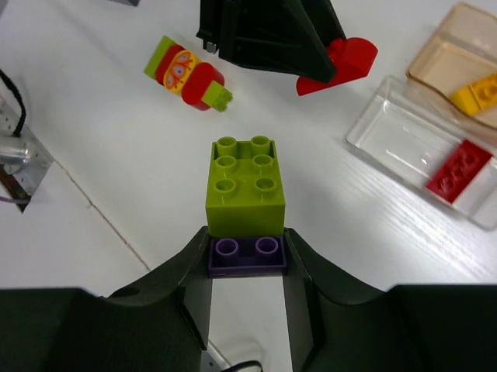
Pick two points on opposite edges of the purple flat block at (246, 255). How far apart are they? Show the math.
Actual size ≈ 1.6 cm
Edge pixels: (246, 238), (247, 276)
Size in pixels = √((247 − 246)² + (276 − 238)²) = 38 px
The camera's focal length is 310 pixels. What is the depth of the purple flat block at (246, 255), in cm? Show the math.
Distance from the camera = focal length × actual size ÷ size in pixels = 310 × 1.6 ÷ 38 = 13.1 cm
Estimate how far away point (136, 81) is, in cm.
50.0
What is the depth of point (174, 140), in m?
0.468
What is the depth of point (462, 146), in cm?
31.6
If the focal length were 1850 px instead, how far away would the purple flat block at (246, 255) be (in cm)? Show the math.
Distance from the camera = focal length × actual size ÷ size in pixels = 1850 × 1.6 ÷ 38 = 77.9 cm
